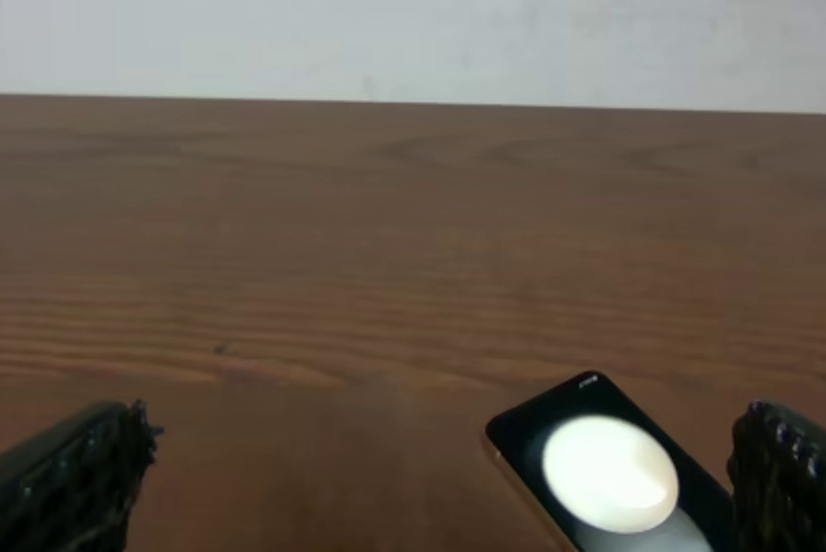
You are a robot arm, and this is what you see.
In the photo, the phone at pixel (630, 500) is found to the right of the gripper.
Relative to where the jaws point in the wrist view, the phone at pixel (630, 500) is 149 mm down.
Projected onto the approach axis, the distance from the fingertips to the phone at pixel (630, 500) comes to 112 mm.
